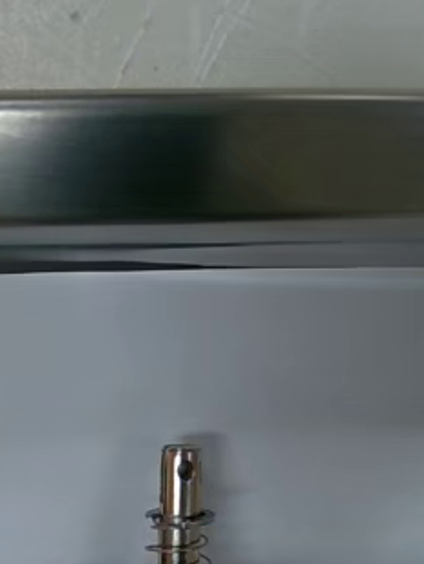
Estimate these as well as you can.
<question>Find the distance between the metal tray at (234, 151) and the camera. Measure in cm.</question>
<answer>About 7.0 centimeters.</answer>
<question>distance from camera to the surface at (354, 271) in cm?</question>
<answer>Close to 10.5 centimeters.</answer>
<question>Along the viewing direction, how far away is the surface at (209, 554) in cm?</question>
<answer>11.1 centimeters from the camera.</answer>
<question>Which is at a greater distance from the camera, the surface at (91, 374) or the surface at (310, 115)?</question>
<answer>I think the surface at (91, 374).</answer>
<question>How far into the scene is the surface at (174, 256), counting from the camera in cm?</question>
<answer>Around 9.9 centimeters.</answer>
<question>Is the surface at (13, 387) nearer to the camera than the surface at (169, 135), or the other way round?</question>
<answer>The surface at (169, 135) sits closer.</answer>
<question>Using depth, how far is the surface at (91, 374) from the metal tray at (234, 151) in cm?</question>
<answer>About 4.5 centimeters apart.</answer>
